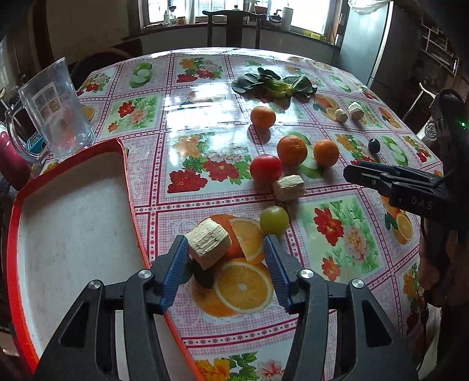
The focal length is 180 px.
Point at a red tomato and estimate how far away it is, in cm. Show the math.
Position in the image: (265, 168)
Opposite edges: (249, 168), (282, 170)
Apparent size = √((282 − 249)² + (170 − 168)²) = 33 px
Actual size ≈ 3.3 cm
Distance from the camera = focal length × actual size / apparent size = 180 × 3.3 / 33 = 18.0 cm
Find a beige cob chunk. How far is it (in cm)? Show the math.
Position in the image: (209, 243)
Opposite edges: (192, 258), (223, 227)
Apparent size = √((223 − 192)² + (258 − 227)²) = 44 px
Actual size ≈ 3.3 cm
Distance from the camera = focal length × actual size / apparent size = 180 × 3.3 / 44 = 13.5 cm
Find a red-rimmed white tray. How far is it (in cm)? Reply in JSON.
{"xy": [73, 222], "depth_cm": 14.6}
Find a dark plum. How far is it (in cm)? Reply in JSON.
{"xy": [374, 145], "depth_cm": 23.0}
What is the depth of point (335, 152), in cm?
18.9
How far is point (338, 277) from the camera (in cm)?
13.1
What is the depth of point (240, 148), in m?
0.216
